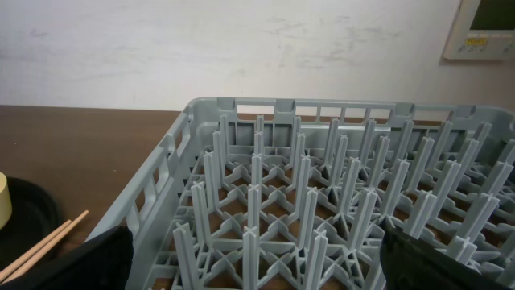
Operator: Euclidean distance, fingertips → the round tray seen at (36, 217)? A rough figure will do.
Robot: approx. 36 centimetres
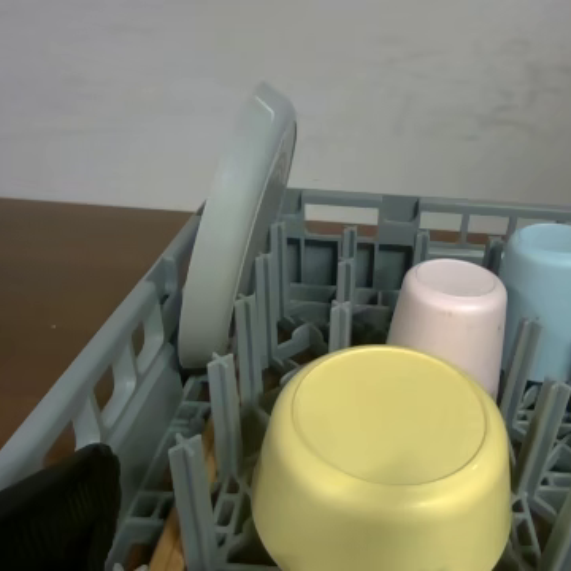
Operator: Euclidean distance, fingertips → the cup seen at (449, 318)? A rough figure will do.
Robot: approx. 18 centimetres
